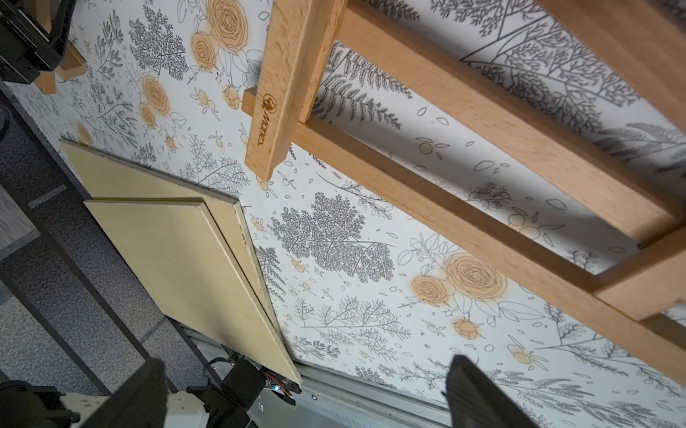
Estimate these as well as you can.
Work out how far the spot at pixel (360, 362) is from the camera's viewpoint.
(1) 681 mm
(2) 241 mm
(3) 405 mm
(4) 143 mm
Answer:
3
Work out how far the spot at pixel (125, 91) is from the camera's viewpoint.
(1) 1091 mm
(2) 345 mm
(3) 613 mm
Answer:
2
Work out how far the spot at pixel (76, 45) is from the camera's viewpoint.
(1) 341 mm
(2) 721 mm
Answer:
1
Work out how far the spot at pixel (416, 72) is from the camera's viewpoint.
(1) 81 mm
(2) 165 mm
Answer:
2
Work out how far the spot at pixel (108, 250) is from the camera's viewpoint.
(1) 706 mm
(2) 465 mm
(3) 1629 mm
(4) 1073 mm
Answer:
1
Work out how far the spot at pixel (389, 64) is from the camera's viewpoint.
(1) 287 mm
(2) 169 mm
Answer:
2
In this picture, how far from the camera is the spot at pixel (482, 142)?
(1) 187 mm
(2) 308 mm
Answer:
1
